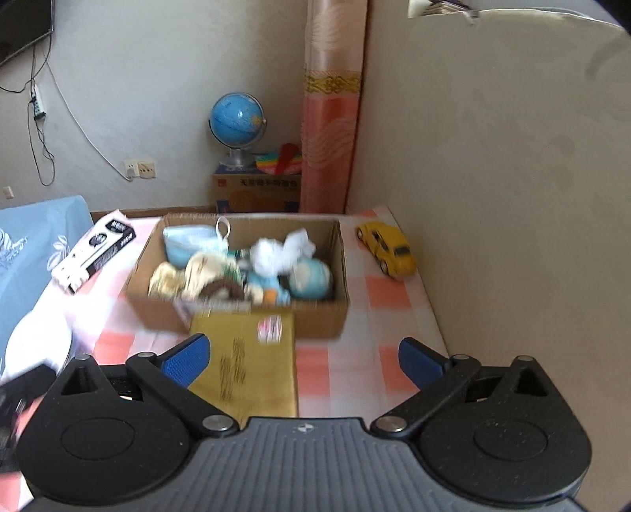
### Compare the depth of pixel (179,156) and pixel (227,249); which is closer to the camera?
Pixel (227,249), I think.

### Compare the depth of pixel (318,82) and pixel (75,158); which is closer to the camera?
Pixel (318,82), I think.

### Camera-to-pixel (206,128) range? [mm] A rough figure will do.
1099mm from the camera.

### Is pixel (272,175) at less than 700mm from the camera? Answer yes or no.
no

